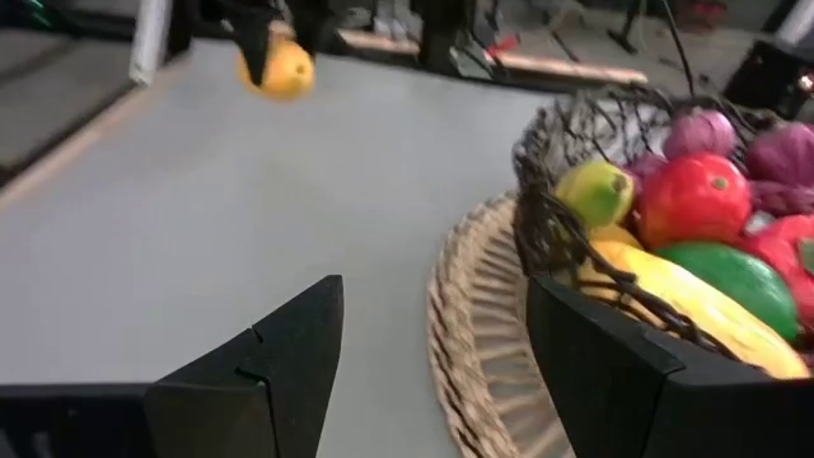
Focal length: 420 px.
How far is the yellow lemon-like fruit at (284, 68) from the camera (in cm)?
40.2
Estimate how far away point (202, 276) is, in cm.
28.7
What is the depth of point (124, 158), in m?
0.378
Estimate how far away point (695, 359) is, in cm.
6.4
